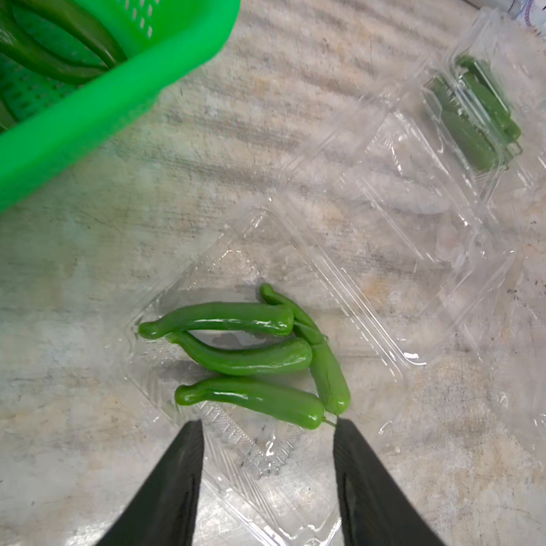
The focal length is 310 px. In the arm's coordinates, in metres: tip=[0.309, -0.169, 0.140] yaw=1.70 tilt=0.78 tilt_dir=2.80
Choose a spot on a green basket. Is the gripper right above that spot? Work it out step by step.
Green basket: at (6, 164)
Going straight down, the gripper lands at: (199, 387)
Gap right in the image ≈ -0.087 m
Gap up in the image ≈ 0.085 m
Image right, in the arm's axes = (cos(yaw), sin(yaw)) = (cos(1.70), sin(1.70)) = (-0.129, 0.992)
Image up, in the arm's axes = (-sin(yaw), cos(yaw)) = (-0.992, -0.129)
Move = gap right × image right + gap up × image up = -0.087 × (-0.129, 0.992) + 0.085 × (-0.992, -0.129) = (-0.073, -0.097) m
New position = tip + move = (0.309, -0.169) + (-0.073, -0.097) = (0.236, -0.266) m
Distance to move = √((-0.073)² + (-0.097)²) = 0.121 m
Lined up (within 0.02 m)? 0.121 ≥ 0.02, so no
